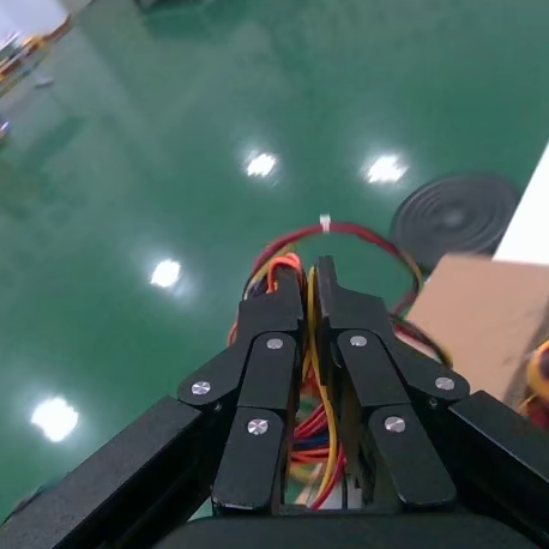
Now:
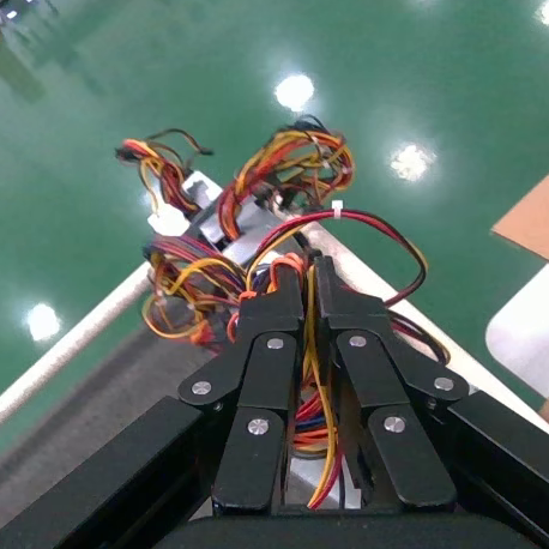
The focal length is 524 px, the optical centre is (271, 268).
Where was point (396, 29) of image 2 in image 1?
[228, 236]
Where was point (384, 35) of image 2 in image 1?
[219, 242]
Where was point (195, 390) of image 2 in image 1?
on the gripper
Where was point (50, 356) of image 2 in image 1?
out of view
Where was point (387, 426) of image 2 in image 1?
on the gripper
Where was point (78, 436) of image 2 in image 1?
out of view
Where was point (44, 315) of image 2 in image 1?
out of view
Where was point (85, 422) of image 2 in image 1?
out of view
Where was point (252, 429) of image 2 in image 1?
on the gripper
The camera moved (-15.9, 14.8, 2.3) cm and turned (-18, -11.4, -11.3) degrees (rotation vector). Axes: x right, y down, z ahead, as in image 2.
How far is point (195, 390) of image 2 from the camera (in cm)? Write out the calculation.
Match in image 1: it moves with the camera, so can't triangulate
Depth by eye ≈ 10.4 cm
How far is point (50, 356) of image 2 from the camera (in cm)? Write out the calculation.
Match in image 1: out of view, so can't triangulate
Depth by eye ≈ 67.7 cm
